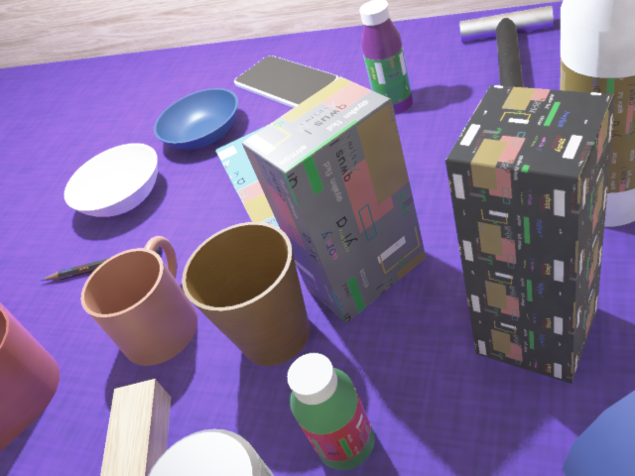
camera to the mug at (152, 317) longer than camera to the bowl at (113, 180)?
no
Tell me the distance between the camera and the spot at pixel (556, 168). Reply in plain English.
The spot at pixel (556, 168) has a depth from the camera of 30.9 cm.
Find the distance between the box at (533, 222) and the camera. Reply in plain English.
The depth of the box at (533, 222) is 33.8 cm.
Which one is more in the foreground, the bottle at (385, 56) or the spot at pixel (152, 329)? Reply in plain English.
Out of the bottle at (385, 56) and the spot at pixel (152, 329), closest to the camera is the spot at pixel (152, 329).
